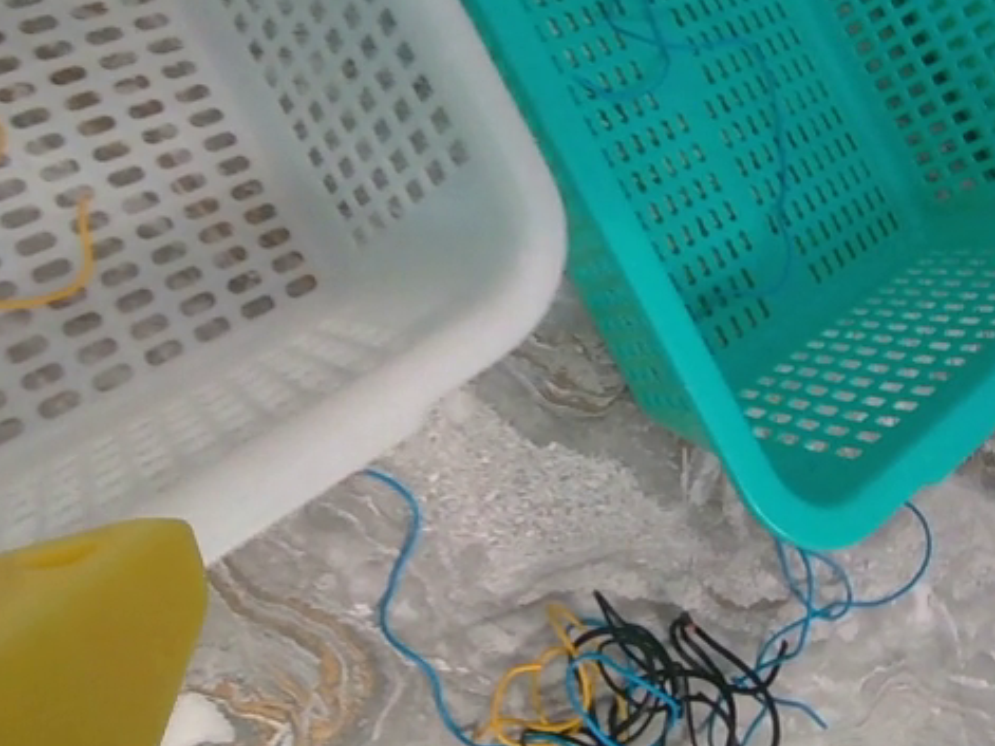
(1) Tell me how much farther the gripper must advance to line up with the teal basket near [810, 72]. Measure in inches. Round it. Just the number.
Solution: 14
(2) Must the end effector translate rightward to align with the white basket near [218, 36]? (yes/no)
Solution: No
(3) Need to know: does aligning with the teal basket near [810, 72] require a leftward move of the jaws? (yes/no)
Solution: No
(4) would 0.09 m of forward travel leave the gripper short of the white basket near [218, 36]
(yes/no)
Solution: Yes
